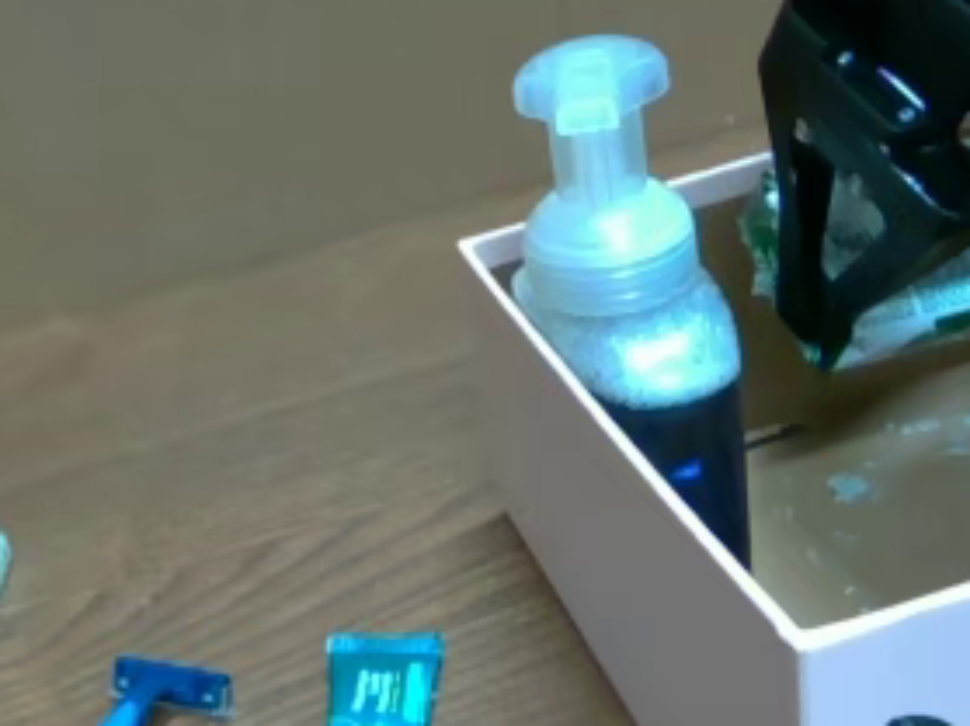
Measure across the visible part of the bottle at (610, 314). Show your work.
Actual size ≈ 4.4 cm
Edge pixels: (542, 333), (717, 287)
Size in the image = √((717 - 542)² + (333 - 287)²) = 181 px
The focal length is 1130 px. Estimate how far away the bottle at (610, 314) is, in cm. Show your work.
Distance from the camera = focal length · actual size / size in the image = 1130 · 4.4 / 181 = 27.5 cm
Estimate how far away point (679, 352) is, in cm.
26.8
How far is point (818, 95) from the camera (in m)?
0.26
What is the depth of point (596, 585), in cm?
30.1
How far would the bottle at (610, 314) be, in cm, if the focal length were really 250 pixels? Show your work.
Distance from the camera = focal length · actual size / size in the image = 250 · 4.4 / 181 = 6.1 cm
